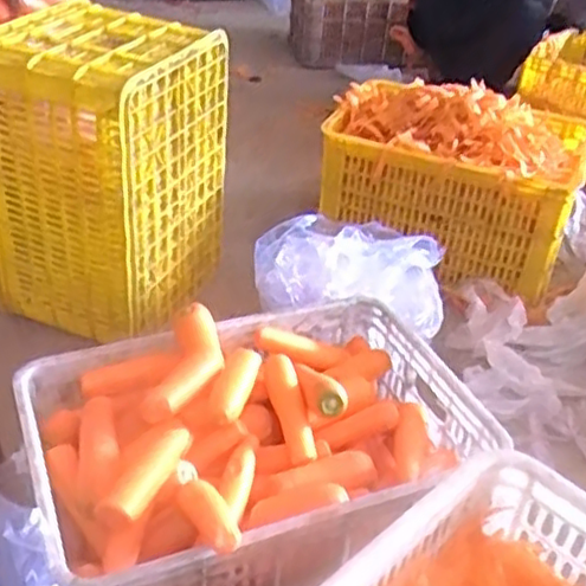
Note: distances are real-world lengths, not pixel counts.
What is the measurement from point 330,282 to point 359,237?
0.280 ft

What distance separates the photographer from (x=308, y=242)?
1.261 m

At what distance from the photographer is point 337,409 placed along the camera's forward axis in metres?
0.945

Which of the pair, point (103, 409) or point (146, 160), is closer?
point (103, 409)

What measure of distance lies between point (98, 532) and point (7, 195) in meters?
0.777

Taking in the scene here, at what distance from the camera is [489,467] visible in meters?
0.813

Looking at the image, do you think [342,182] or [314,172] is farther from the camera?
[314,172]

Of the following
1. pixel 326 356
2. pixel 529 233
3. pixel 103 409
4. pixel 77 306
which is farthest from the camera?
pixel 529 233

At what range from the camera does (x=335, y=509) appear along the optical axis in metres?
0.807

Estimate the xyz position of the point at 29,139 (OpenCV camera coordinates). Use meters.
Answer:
(-0.431, -0.251, 1.260)

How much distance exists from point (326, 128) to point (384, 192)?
7.11 inches

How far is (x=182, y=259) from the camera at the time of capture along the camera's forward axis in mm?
1481

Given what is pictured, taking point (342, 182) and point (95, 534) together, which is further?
point (342, 182)

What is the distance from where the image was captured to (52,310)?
144.9cm

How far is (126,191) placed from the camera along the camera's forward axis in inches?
48.80

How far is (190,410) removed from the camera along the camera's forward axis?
0.928 meters

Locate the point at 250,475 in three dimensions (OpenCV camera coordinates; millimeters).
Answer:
(-50, 215, 904)

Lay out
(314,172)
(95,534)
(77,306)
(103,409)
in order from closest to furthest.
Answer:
(95,534)
(103,409)
(77,306)
(314,172)

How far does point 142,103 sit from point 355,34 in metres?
1.830

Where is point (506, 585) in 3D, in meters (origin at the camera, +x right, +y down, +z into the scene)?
(0.229, 0.315, 0.826)

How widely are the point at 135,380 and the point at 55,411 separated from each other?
0.358 feet

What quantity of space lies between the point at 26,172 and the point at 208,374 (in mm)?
600

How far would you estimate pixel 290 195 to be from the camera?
1.945 metres
